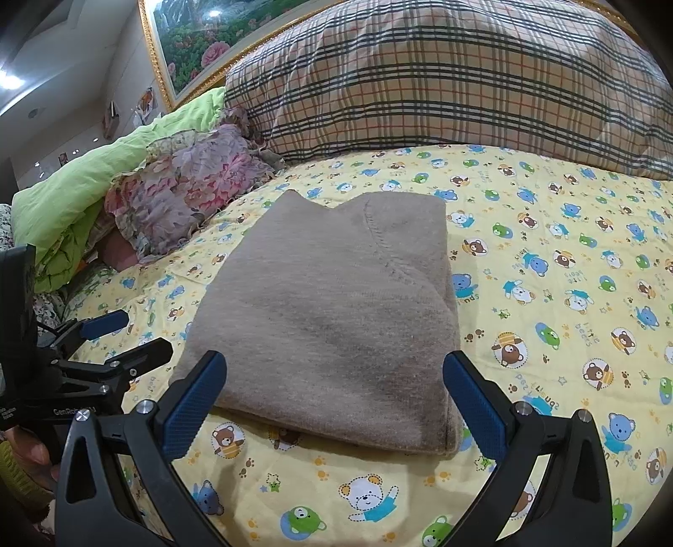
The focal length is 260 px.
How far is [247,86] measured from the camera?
1.664 ft

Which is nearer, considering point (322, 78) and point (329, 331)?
point (329, 331)

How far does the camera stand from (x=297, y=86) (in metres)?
0.453

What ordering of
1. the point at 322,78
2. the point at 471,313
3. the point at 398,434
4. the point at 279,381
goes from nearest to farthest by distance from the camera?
the point at 398,434 → the point at 279,381 → the point at 471,313 → the point at 322,78

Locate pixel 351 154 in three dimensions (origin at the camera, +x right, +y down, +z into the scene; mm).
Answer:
(38, -264, 508)

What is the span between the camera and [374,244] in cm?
22.3

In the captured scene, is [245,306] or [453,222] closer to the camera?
[245,306]

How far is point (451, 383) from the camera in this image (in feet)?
0.305

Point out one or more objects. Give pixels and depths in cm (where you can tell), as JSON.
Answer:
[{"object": "floral ruffled cushion", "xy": [184, 189], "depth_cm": 48.6}, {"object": "plaid pillow", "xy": [442, 80], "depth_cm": 33.0}, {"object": "lime-green quilt", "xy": [84, 181]}, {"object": "gold-framed flower painting", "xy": [189, 46]}]

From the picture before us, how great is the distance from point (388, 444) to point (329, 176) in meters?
0.454

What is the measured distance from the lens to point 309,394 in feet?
0.460

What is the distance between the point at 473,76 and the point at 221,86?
0.940 m

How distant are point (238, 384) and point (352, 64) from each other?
20.98 inches

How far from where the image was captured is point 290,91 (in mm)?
467

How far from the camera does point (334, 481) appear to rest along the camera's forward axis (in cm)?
12.3

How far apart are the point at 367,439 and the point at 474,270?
0.189 meters

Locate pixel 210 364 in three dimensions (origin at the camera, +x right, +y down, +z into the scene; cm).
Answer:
(-5.1, 3.6, 9.5)

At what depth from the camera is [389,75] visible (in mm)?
361
